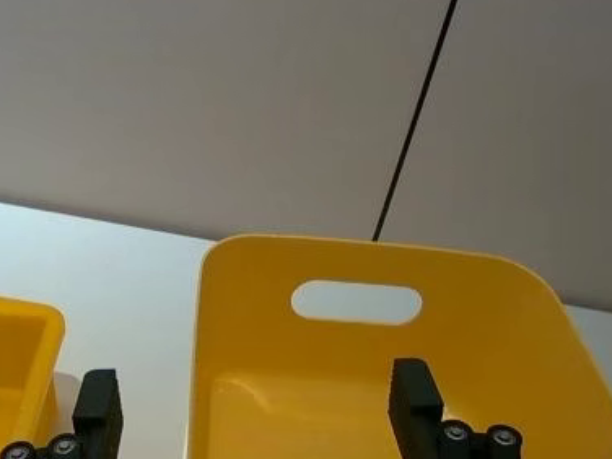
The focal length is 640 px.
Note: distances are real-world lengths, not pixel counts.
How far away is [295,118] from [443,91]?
0.106 meters

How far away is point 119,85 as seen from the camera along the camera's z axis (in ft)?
1.540

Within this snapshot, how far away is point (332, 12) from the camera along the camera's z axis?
0.439 meters

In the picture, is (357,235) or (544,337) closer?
(544,337)

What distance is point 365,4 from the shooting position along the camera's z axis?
437mm

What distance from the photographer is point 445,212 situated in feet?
1.753

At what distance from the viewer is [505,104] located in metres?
0.479

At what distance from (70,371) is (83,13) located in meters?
0.244

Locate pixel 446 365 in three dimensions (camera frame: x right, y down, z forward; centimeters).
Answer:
(9.3, 9.1, 43.4)

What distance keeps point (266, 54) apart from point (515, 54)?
0.547ft

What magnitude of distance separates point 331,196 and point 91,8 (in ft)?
0.740

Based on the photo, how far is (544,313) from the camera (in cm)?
37.9

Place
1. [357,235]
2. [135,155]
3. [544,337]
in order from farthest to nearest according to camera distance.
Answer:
[357,235]
[135,155]
[544,337]

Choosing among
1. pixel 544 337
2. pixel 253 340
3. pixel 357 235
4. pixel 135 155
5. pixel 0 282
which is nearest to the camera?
pixel 544 337

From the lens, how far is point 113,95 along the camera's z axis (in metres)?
0.474

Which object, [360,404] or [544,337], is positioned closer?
[544,337]

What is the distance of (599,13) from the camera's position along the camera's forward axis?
440 mm

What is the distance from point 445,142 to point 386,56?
8.3 centimetres

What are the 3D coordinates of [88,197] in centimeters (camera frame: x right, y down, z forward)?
(-18.4, -2.7, 52.8)

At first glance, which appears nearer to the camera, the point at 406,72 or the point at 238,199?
the point at 406,72

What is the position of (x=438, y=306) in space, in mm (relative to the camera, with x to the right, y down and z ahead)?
(82, 49, 409)

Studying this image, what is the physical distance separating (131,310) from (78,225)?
0.104 m

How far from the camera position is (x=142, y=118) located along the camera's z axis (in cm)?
48.5
